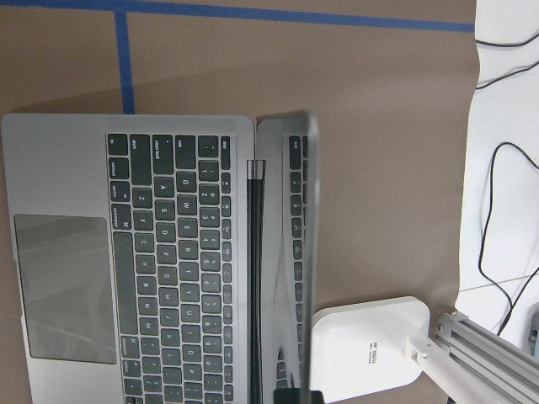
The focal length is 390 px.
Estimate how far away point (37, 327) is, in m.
0.355
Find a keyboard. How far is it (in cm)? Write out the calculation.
Pixel: (171, 181)
Opposite edges: (115, 270), (235, 265)
Size in pixels = √((235 - 115)² + (270 - 265)²) = 120 px
Real size ≈ 10.8 cm
Depth = focal length × real size / size in pixels = 390 × 10.8 / 120 = 35.1 cm
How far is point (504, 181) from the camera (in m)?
0.678
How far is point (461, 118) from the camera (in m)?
0.480
